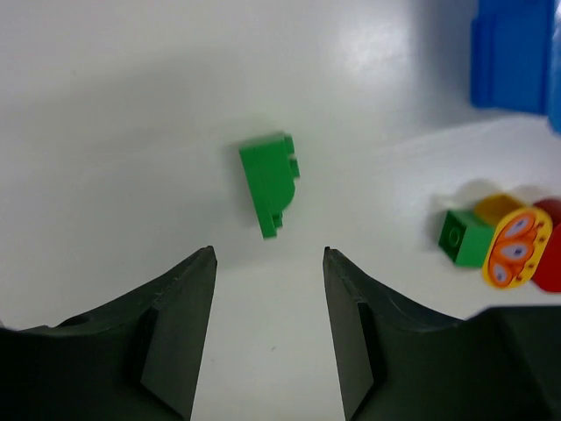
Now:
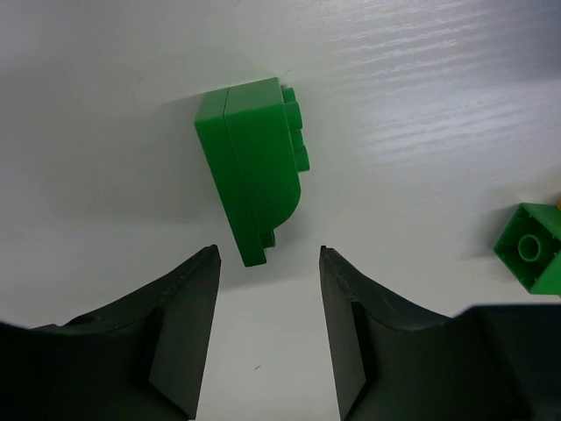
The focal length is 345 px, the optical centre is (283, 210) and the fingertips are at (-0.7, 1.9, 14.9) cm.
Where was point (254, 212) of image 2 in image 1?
[268, 199]
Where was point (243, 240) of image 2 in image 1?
[262, 219]
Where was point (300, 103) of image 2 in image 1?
[296, 142]
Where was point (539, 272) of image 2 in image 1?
[459, 251]
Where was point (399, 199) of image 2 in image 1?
[364, 202]
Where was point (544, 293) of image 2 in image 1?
[464, 266]
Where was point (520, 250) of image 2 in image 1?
[450, 240]
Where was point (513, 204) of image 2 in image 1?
[443, 210]
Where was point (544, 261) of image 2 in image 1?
[461, 243]
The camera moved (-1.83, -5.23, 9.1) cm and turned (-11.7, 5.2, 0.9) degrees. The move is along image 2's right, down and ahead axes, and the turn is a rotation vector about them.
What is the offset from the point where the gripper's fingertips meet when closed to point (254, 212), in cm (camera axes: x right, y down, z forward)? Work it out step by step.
In image 1: (268, 199)
Lens distortion: small
With the camera's turn undone = (268, 199) rotated by (11.7, -5.2, -0.9) degrees = (235, 127)
Parallax in y = 127 − 212 = -85 px
Pixels from centre = 127 − 210 = -83 px
Depth = (focal length × move down − pixels from centre × move ahead) ÷ parallax = (345 × (-5.23) − (-83) × 9.1) ÷ (-85) = (-1804.35 − (-755.3)) ÷ (-85) = -1049.05 ÷ (-85) = 12.3 cm
Right of the camera = (x − centre x) × depth ÷ focal length = (254 − 283) × 12.3 ÷ 345 = -1.0 cm
Down from the camera = (y − centre y) × depth ÷ focal length = (212 − 210) × 12.3 ÷ 345 = 0.1 cm
Offset = (right, down, depth) − fingertips = (-1.0, 0.1, 12.3) − (-0.7, 1.9, 14.9) = (-0.3, -1.8, -2.6) cm
Between the fingers? no
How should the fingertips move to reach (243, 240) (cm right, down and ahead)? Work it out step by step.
In image 1: (262, 219)
Lens distortion: small
With the camera's turn undone = (262, 219) rotated by (11.7, -5.2, -0.9) degrees = (229, 148)
Parallax in y = 148 − 240 = -92 px
Pixels from centre = 148 − 210 = -62 px
Depth = (focal length × move down − pixels from centre × move ahead) ÷ parallax = (345 × (-5.23) − (-62) × 9.1) ÷ (-92) = (-1804.35 − (-564.2)) ÷ (-92) = -1240.15 ÷ (-92) = 13.5 cm
Right of the camera = (x − centre x) × depth ÷ focal length = (243 − 283) × 13.5 ÷ 345 = -1.6 cm
Down from the camera = (y − centre y) × depth ÷ focal length = (240 − 210) × 13.5 ÷ 345 = 1.2 cm
Offset = (right, down, depth) − fingertips = (-1.6, 1.2, 13.5) − (-0.7, 1.9, 14.9) = (-0.9, -0.7, -1.4) cm
Between the fingers? maybe
